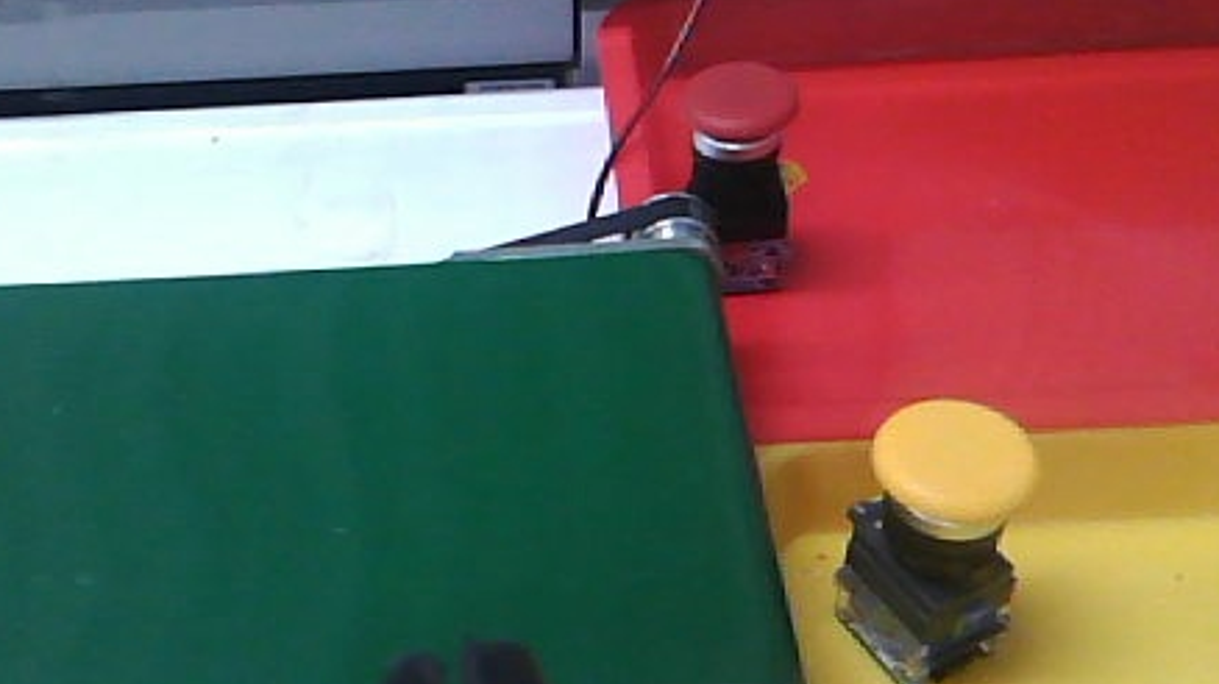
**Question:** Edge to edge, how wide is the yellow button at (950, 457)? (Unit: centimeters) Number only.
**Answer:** 3.5

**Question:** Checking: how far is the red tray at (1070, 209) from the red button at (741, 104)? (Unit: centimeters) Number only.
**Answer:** 15.0

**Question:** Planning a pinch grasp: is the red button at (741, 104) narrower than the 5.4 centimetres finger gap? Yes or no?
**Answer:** yes

